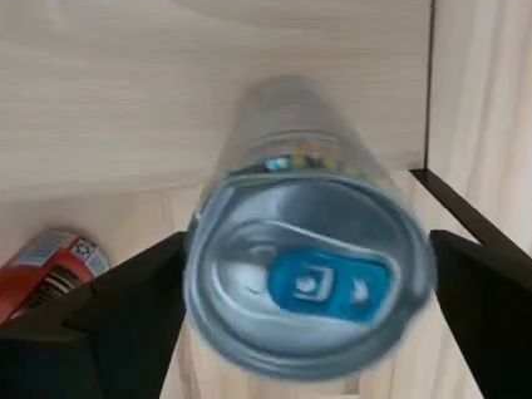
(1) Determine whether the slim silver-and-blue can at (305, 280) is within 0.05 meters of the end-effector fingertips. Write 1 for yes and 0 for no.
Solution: 1
